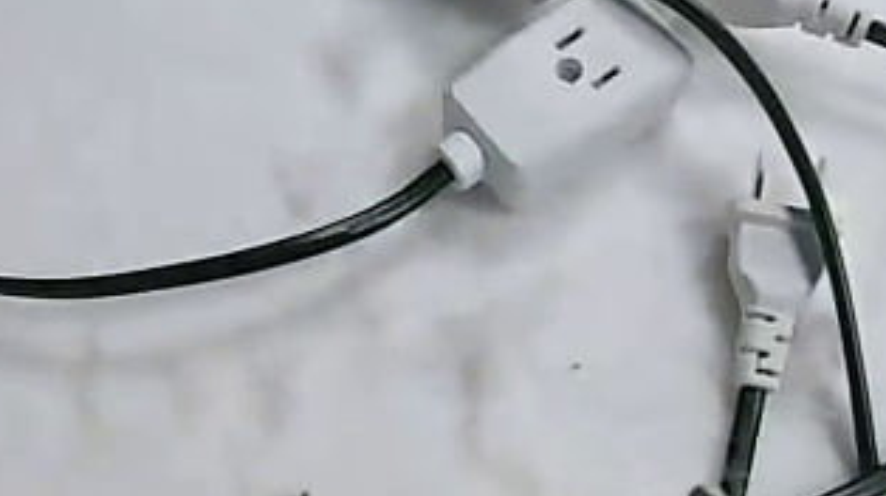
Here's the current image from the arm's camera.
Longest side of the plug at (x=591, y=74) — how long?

The true length of the plug at (x=591, y=74), not its pixel size, is 51 mm.

